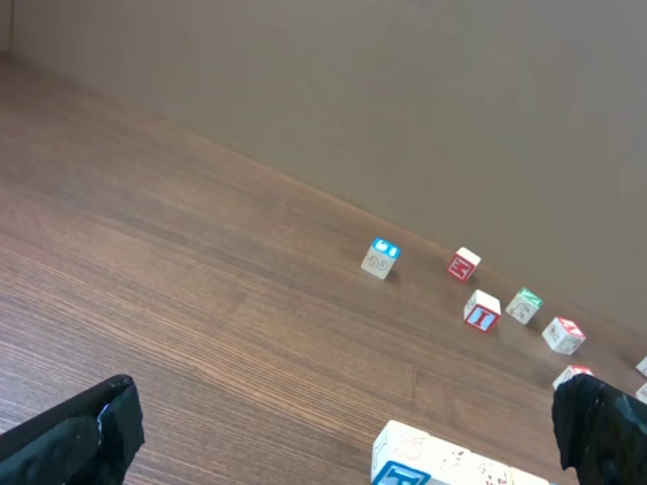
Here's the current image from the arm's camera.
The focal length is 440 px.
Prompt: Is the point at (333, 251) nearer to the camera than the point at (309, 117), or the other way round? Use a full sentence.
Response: Comparing the point at (309, 117) and the point at (333, 251), the smaller distance from the camera belongs to the point at (333, 251).

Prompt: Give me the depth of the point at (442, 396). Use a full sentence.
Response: The point at (442, 396) lies at roughly 366 millimetres from the camera.

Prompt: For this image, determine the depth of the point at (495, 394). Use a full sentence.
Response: The scene depth at the point at (495, 394) is 394 millimetres.

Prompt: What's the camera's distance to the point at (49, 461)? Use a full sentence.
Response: Relative to the camera, the point at (49, 461) sits at a depth of 72 millimetres.

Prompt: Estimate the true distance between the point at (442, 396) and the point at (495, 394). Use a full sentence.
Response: distance from the point at (442, 396) to the point at (495, 394) is roughly 65 millimetres

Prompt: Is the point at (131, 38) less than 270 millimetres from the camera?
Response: no

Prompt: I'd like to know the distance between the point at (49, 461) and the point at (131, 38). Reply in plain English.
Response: Straight-line distance, the point at (49, 461) to the point at (131, 38): 633 millimetres.

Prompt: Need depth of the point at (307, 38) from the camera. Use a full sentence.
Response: Judging by eye, the point at (307, 38) is 541 millimetres from the camera.

